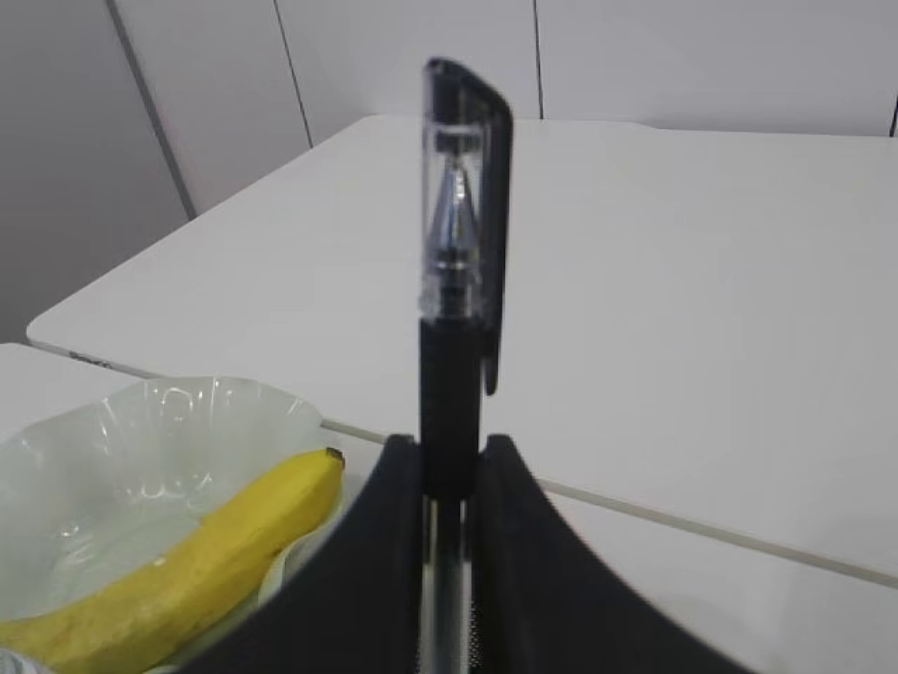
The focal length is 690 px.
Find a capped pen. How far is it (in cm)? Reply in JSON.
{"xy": [453, 281], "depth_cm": 10.2}
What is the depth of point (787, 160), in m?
0.719
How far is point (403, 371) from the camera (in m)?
0.506
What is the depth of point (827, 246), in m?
0.573
